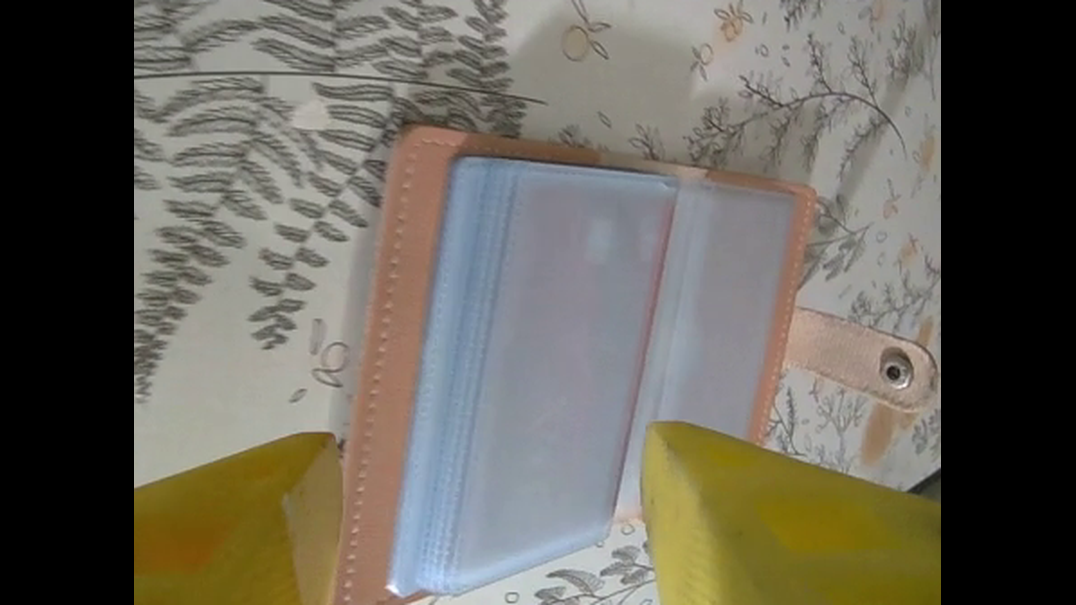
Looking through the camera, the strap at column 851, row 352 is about 224 millimeters away.
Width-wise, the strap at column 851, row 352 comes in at 21 millimeters.
